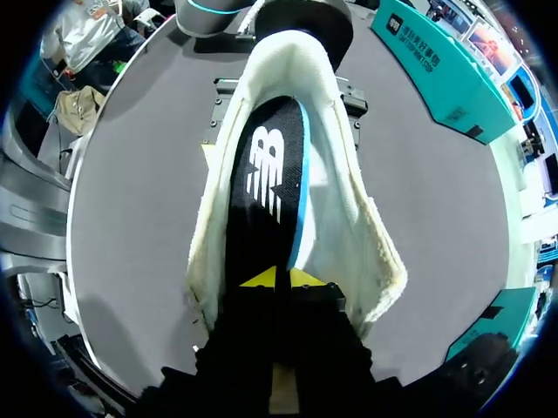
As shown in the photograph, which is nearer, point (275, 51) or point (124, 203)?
point (275, 51)

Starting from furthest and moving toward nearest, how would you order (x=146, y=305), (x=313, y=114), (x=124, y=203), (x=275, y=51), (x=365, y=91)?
(x=365, y=91), (x=124, y=203), (x=146, y=305), (x=313, y=114), (x=275, y=51)

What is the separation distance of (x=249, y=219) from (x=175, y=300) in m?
0.13

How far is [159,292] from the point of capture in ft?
0.47

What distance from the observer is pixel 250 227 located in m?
0.10

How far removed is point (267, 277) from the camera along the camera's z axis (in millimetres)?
97

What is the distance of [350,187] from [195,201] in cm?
14.5

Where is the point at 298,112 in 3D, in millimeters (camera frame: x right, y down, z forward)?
(9, -50, 96)

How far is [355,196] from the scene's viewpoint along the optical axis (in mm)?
80

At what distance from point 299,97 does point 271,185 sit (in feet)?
0.18

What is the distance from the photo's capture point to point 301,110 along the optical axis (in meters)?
0.10

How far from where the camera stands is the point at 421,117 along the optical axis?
22.2 cm

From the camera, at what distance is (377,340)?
0.464ft

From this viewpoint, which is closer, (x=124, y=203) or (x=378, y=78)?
(x=124, y=203)

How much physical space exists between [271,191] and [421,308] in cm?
23.3

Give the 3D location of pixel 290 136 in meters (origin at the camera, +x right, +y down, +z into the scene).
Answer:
(0.004, -0.036, 0.099)

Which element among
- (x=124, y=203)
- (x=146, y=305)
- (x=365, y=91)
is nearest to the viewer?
(x=146, y=305)

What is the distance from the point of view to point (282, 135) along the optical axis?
10.1 cm

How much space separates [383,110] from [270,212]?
0.755ft

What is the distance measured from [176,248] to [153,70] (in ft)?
1.09

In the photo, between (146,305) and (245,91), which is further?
(146,305)

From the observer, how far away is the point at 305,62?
0.07 meters

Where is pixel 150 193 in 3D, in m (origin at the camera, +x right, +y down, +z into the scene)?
(-0.146, -0.007, 0.166)
